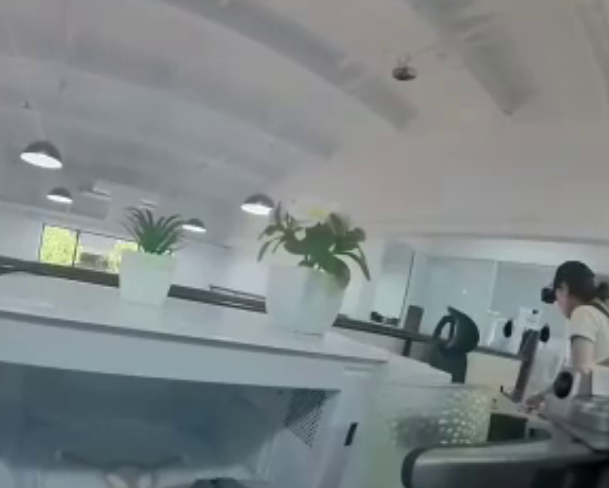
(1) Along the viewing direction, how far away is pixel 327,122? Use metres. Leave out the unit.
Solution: 4.08
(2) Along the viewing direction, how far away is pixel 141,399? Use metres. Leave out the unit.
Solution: 0.39
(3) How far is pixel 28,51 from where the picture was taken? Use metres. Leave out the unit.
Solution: 2.61
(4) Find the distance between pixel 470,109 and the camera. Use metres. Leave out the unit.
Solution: 3.45
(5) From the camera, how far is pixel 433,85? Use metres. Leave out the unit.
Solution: 3.28
